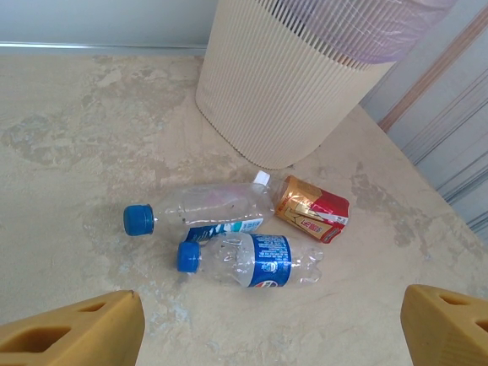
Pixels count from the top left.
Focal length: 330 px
tool tip to the blue-label bottle near (257, 262) ... 9.6 inches.
